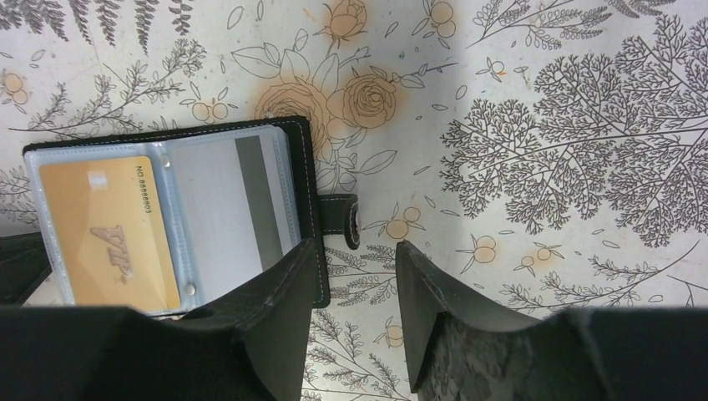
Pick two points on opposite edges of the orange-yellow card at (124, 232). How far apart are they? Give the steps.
Physical size ≈ 5.4 cm
Endpoints: (60, 246), (163, 225)
Size in pixels = sqrt((163 - 60)^2 + (246 - 225)^2) = 105 px
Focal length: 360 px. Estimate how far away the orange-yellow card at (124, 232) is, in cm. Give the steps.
Distance from the camera = focal length * physical size / size in pixels = 360 * 5.4 / 105 = 18.5 cm
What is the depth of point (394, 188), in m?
0.187
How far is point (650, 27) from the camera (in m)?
0.162
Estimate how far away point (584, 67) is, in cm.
16.8
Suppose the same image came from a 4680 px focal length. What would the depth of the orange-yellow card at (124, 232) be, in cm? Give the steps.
Distance from the camera = focal length * physical size / size in pixels = 4680 * 5.4 / 105 = 240.7 cm
